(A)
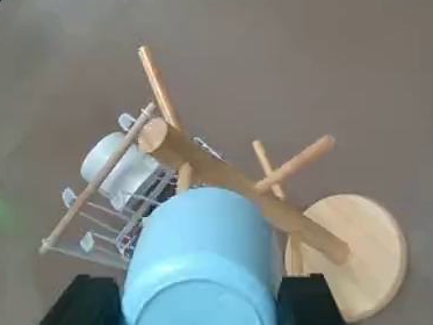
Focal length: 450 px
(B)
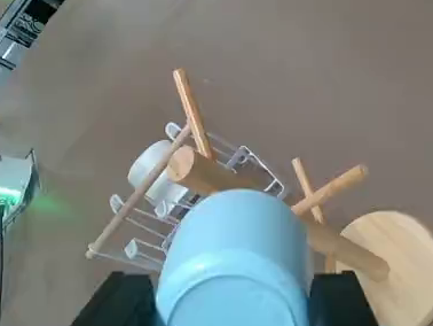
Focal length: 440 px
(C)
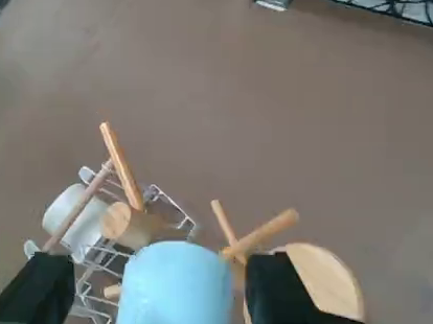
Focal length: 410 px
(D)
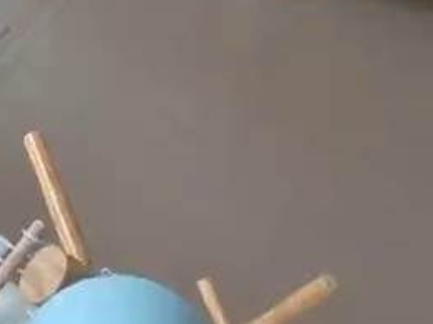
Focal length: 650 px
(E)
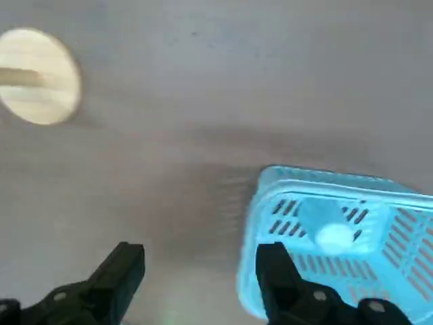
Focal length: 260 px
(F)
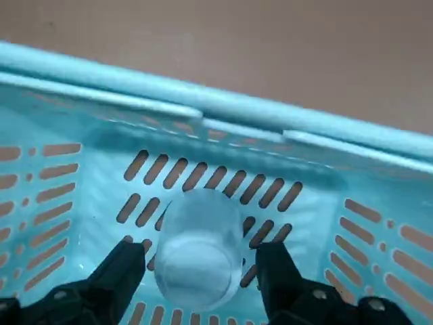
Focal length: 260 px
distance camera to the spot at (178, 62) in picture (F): 23.1 cm.
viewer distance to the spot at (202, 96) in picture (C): 75.7 cm.
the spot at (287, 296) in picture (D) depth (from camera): 58.6 cm.
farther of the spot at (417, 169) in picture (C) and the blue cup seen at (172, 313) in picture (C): The spot at (417, 169) in picture (C).
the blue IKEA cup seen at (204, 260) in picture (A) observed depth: 12.9 cm.
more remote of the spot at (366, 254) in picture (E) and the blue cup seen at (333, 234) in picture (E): The spot at (366, 254) in picture (E).
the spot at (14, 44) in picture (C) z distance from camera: 134.3 cm.
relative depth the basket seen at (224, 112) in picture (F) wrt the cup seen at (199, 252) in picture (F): -6.8 cm.
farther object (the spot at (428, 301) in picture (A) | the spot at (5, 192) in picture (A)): The spot at (5, 192) in picture (A).
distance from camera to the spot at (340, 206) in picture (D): 60.8 cm.
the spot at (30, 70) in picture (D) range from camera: 102.2 cm.
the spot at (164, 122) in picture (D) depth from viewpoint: 79.4 cm.
